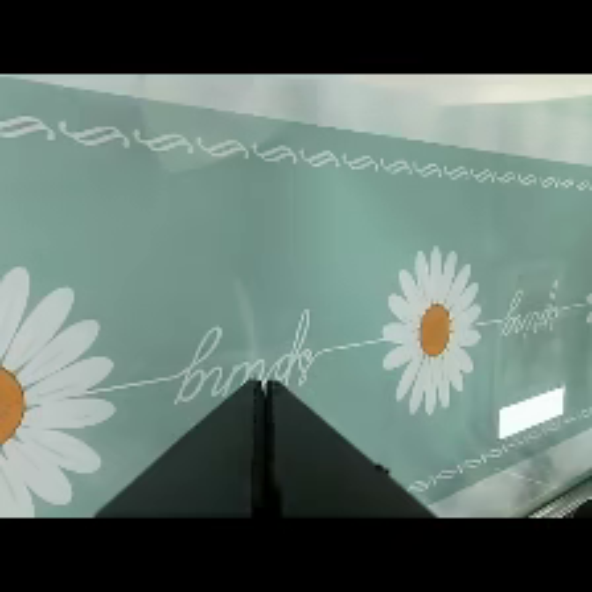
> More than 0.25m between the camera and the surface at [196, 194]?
Yes
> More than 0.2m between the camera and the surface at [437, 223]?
Yes
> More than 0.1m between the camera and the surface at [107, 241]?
Yes
